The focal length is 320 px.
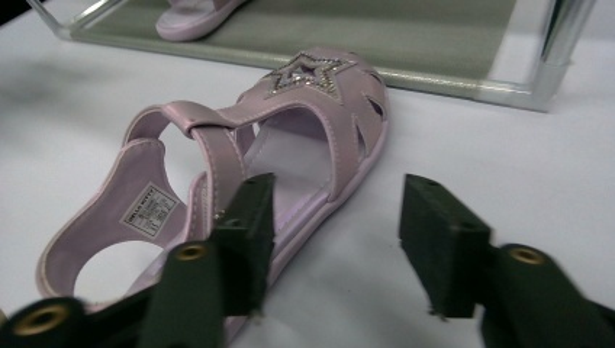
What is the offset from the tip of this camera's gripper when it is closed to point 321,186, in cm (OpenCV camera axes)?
(-0.3, -0.1, 2.8)

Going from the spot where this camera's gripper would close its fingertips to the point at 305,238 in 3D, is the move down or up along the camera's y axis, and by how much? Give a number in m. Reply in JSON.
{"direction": "down", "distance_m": 0.022}

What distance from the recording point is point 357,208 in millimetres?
148

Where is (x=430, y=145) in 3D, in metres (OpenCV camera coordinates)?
(0.062, -0.014, 0.159)

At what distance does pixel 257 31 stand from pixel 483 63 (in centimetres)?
17.8

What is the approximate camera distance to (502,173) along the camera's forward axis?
14.1 cm

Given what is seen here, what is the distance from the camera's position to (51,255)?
0.087 meters

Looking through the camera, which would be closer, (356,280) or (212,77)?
(356,280)

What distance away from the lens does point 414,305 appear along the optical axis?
0.118 m

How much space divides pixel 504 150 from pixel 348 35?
13.9 cm

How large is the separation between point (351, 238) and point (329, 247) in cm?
1.0

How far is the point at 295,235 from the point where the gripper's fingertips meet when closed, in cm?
3.2

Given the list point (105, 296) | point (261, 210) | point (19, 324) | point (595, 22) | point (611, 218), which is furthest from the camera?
point (595, 22)

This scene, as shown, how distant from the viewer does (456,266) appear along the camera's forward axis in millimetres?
68

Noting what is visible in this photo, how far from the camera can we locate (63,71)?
0.319 metres

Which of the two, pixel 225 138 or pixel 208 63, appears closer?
pixel 225 138

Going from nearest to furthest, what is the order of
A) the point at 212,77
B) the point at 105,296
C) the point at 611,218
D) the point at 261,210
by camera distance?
1. the point at 261,210
2. the point at 611,218
3. the point at 105,296
4. the point at 212,77

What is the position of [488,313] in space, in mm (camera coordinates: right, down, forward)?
(37, 29, 64)

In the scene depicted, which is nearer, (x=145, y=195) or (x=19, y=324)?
(x=19, y=324)

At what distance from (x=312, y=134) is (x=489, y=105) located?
0.095 meters

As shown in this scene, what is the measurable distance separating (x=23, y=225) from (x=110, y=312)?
19.3 cm

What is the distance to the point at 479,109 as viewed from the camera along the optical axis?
166 mm

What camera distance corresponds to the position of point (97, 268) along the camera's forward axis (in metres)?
0.162

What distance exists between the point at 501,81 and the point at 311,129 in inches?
4.01

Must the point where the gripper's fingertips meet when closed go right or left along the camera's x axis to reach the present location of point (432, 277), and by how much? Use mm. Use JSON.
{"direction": "right", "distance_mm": 22}

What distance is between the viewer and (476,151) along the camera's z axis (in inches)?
5.95

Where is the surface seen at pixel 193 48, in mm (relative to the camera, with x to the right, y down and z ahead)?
(-96, -106, 266)
